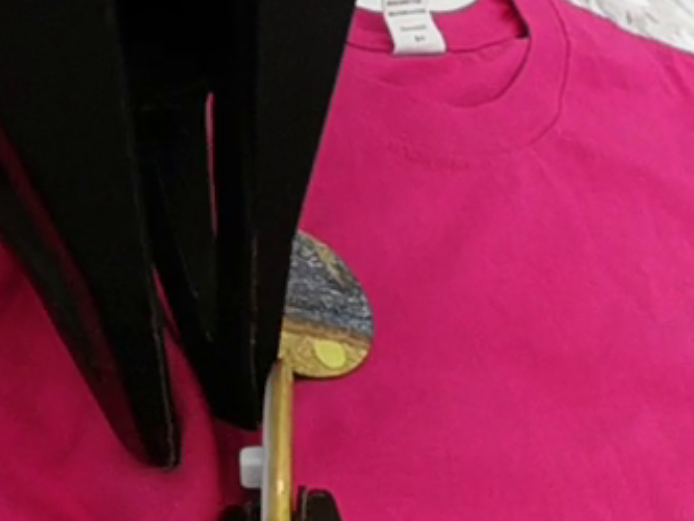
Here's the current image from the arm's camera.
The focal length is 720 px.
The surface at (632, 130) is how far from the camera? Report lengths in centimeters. About 28.7 cm from the camera.
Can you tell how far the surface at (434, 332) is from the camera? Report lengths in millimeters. 183 mm.
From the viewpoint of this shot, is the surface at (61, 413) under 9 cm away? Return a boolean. False
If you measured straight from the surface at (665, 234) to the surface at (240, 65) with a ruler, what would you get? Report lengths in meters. Close to 0.204 m.
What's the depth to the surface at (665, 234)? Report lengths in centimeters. Close to 25.0 cm.
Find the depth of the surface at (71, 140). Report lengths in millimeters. Approximately 79 mm.
